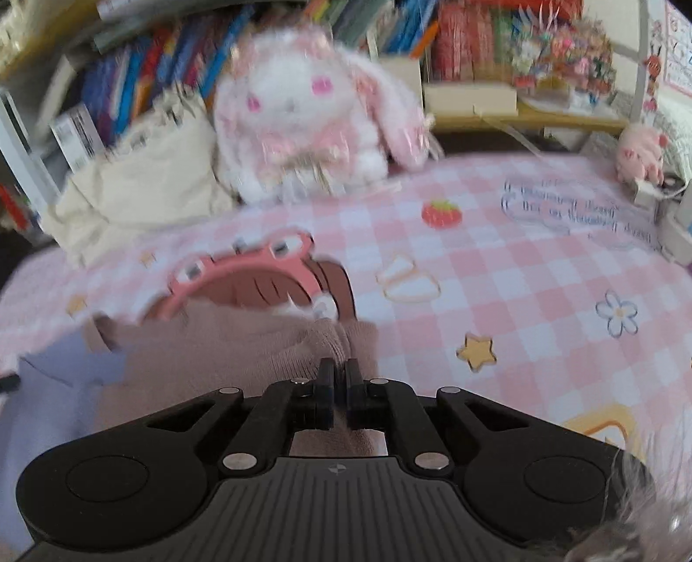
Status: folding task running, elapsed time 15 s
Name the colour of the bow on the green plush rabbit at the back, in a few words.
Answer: The rabbit is white and pink, not green; its bow is pinkish
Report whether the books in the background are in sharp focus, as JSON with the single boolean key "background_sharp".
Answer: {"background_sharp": false}
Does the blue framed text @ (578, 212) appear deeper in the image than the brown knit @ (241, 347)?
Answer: yes
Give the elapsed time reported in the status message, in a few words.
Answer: 15 s
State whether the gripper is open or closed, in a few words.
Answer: Closed, or nearly so
